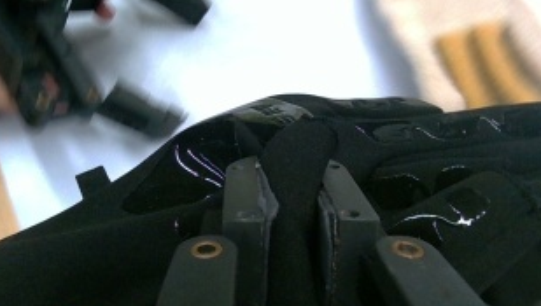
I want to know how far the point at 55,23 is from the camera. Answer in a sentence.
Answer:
I'd say 7.0 inches.
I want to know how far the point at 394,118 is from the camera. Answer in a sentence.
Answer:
I'd say 6.6 inches.
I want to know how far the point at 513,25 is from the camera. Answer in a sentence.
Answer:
I'd say 8.1 inches.
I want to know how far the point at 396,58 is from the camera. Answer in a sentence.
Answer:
I'd say 9.1 inches.
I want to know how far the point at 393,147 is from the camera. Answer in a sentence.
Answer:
I'd say 5.8 inches.
